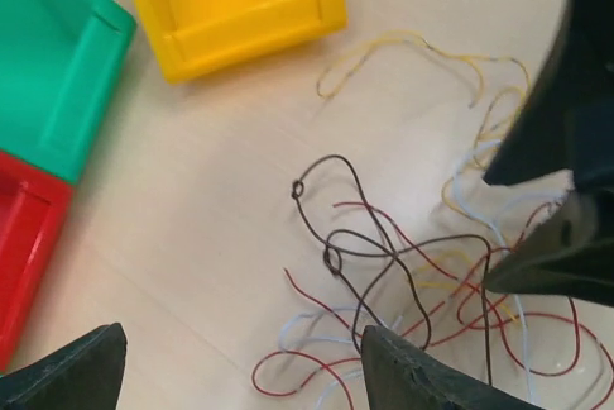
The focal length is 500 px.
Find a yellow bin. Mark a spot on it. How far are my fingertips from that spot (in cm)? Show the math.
Where the fingertips would meet: at (241, 334), depth: about 14.9 cm
Yellow bin: at (278, 1), depth: about 29.1 cm
Forward = object depth - fingertip depth = 29.1 - 14.9 = 14.2 cm
Right of the fingertips: about 1.6 cm
Down from the fingertips: about -18.1 cm
Straight-line distance = sqrt(forward^2 + right^2 + down^2) = sqrt(14.2^2 + 1.6^2 + (-18.1)^2) = 23.1 cm
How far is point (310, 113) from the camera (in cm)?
32.1
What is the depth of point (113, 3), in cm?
30.7
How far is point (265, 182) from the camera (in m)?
0.315
